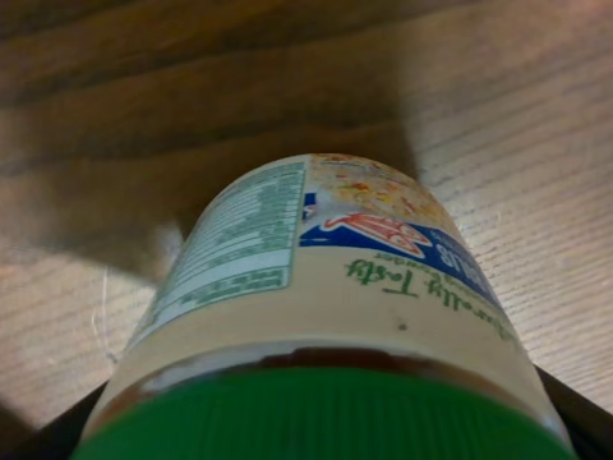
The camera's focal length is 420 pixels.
Let me know the depth of the spot at 242,119. Use mm. A rough figure will do. Number only.

93

what depth is the spot at 396,61 at
Use mm. A rough figure will do. Number only.

92

Guess how far the spot at 325,429 is from the lens. Use mm. A rough figure will do. Number only.

43

Depth estimate for the spot at 373,176, please. Use mm. A rough figure will do. Number only.

88

Guess how far the spot at 9,183 is from the lens. Use mm. A rough figure will do. Number only.

93

Compute the depth of the spot at 331,189 in camera coordinates. Use mm. A rough figure will do. Number only.

80

distance from the spot at 325,429 to the spot at 242,119 (mm)? A rough figure will do. Number only.

70

